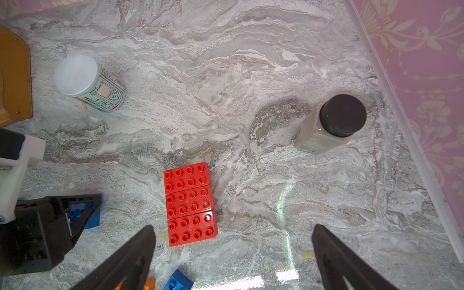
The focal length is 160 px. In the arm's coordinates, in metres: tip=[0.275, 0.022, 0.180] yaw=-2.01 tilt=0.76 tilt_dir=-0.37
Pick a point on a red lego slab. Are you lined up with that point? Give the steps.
Red lego slab: at (191, 228)
Where the gripper would land if lowered straight down: (239, 209)
Error right in the image ≈ -0.065 m
Error up in the image ≈ -0.022 m
Image right, in the arm's axes = (cos(yaw), sin(yaw)) = (cos(-2.01), sin(-2.01)) = (-0.425, -0.905)
Image up, in the arm's axes = (-sin(yaw), cos(yaw)) = (0.905, -0.425)
Move = error right * image right + error up * image up = -0.065 * (-0.425, -0.905) + (-0.022) * (0.905, -0.425) = (0.008, 0.068) m
Goal = tip + move = (0.275, 0.022) + (0.008, 0.068) = (0.283, 0.090) m
Distance to move = sqrt(0.008^2 + 0.068^2) = 0.068 m
Lined up (within 0.02 m)? 0.068 >= 0.02, so no
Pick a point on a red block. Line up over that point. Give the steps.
Red block: at (186, 202)
Where the gripper would land if lowered straight down: (239, 209)
Error right in the image ≈ -0.074 m
Error up in the image ≈ 0.009 m
Image right, in the arm's axes = (cos(yaw), sin(yaw)) = (cos(-2.01), sin(-2.01)) = (-0.425, -0.905)
Image up, in the arm's axes = (-sin(yaw), cos(yaw)) = (0.905, -0.425)
Move = error right * image right + error up * image up = -0.074 * (-0.425, -0.905) + 0.009 * (0.905, -0.425) = (0.040, 0.063) m
Goal = tip + move = (0.275, 0.022) + (0.040, 0.063) = (0.315, 0.085) m
Distance to move = sqrt(0.040^2 + 0.063^2) = 0.075 m
Lined up before moving (within 0.02 m)? 0.075 >= 0.02, so no
